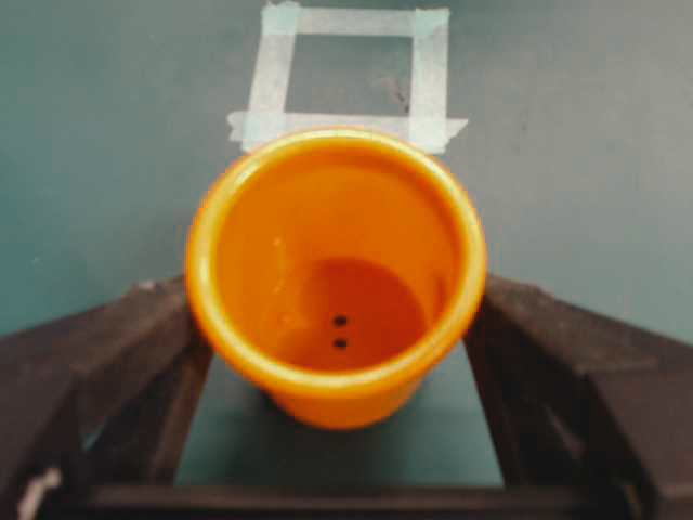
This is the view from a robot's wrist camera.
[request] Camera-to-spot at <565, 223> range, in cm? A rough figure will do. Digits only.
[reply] 19
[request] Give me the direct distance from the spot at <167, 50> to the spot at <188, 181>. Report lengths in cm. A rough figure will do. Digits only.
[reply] 5
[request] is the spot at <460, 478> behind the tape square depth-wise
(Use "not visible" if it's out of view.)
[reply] no
